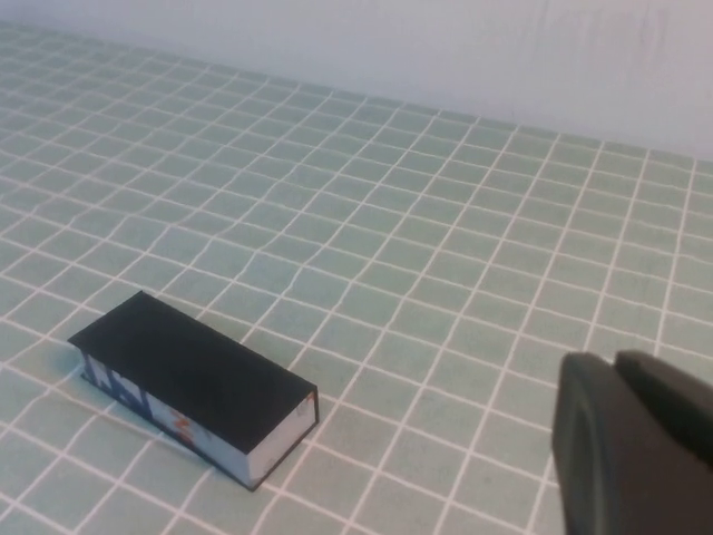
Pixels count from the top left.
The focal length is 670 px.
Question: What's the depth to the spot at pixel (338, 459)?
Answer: 461 mm

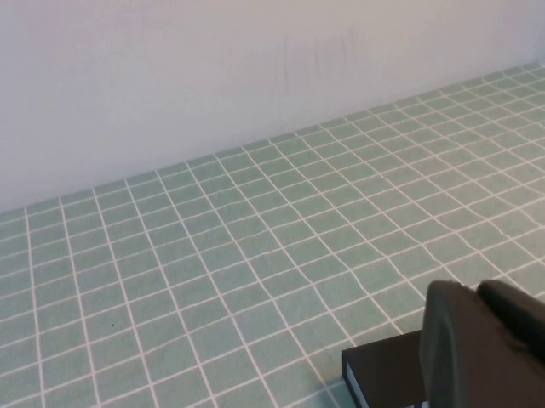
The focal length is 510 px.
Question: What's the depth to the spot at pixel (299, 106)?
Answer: 836 mm

